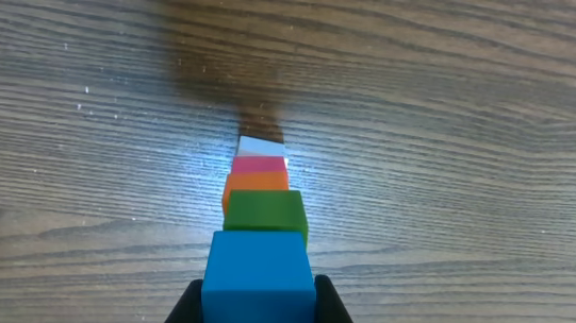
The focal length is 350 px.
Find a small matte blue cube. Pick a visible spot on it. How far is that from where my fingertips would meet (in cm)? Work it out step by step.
Where the fingertips would meet: pixel (249, 301), depth ≈ 9.9 cm
Small matte blue cube: pixel (258, 298), depth ≈ 8.0 cm
Forward = object depth − fingertip depth = 8.0 − 9.9 = -1.9 cm
Right of the fingertips ≈ 0.2 cm
Down from the fingertips ≈ -0.7 cm
Distance = √(forward² + right² + down²) = √((-1.9)² + 0.2² + (-0.7)²) = 2.0 cm
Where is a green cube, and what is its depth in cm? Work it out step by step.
Position in the image: (263, 210)
Edges: (228, 204), (306, 218)
Apparent span = √((306 − 228)² + (218 − 204)²) = 79 px
Actual span ≈ 2.6 cm
Distance from the camera = focal length × actual span / apparent span = 350 × 2.6 / 79 = 11.5 cm
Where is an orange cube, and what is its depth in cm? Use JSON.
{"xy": [246, 181], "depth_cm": 14.3}
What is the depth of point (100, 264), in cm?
23.5
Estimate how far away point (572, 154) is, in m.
0.201
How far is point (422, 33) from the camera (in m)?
0.176
